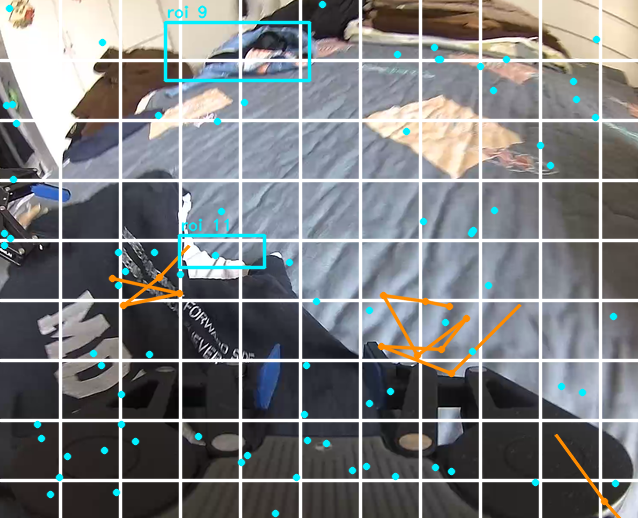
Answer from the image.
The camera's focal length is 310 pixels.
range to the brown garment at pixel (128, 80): 84.9 cm.
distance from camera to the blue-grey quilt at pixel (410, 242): 26.4 cm.
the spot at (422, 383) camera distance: 8.0 cm.
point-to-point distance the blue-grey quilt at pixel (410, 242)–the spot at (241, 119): 39.6 cm.
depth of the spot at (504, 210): 27.2 cm.
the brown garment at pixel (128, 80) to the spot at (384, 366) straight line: 122.6 cm.
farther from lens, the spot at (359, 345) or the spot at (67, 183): The spot at (67, 183).
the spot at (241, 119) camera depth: 50.8 cm.
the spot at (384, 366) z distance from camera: 10.0 cm.
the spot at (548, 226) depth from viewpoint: 24.8 cm.
